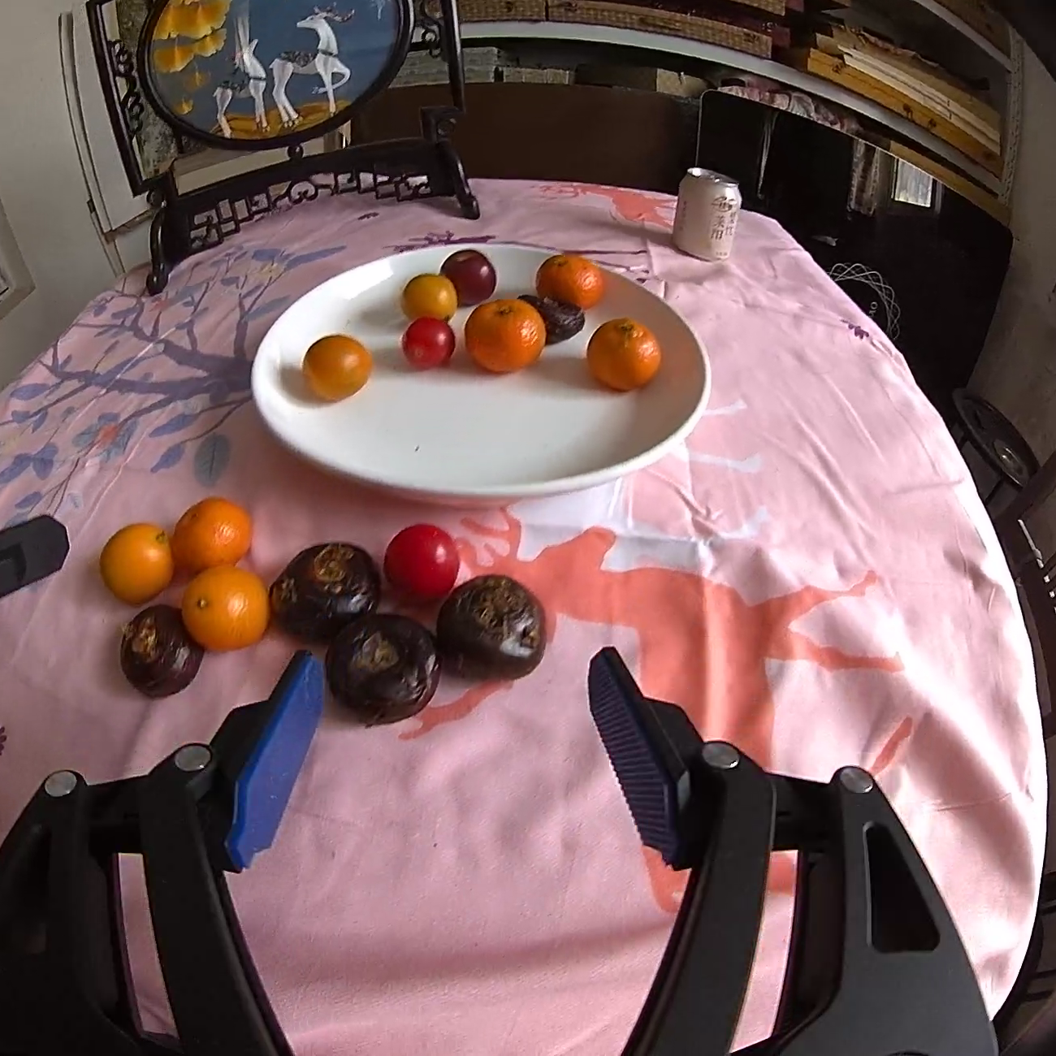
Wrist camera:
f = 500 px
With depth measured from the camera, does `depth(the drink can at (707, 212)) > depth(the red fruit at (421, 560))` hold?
yes
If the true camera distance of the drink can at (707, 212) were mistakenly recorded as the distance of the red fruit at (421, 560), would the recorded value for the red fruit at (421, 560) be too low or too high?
too high
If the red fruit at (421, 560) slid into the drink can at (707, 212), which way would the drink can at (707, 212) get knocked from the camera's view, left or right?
right
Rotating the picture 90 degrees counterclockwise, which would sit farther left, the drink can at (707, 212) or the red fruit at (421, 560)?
the drink can
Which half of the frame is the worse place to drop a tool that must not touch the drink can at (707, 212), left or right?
right
